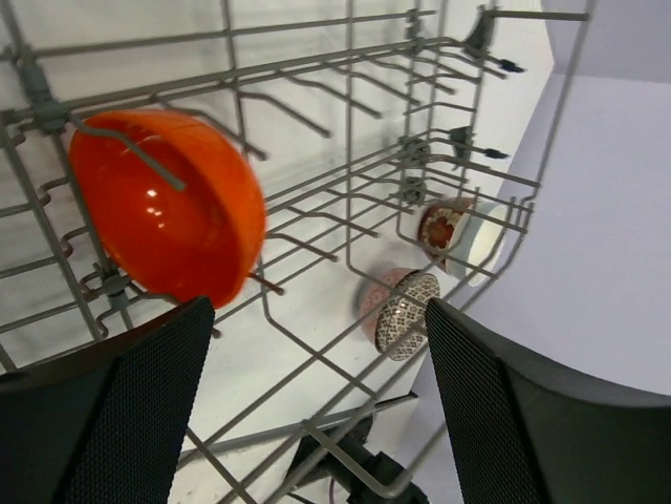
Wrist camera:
[INFO] the surface at (431,195) depth from viewpoint: 57.9 centimeters
[INFO] depth at the red-patterned bowl at (445,227): 54.5 centimeters
[INFO] camera range to the surface at (483,398): 9.1 centimeters
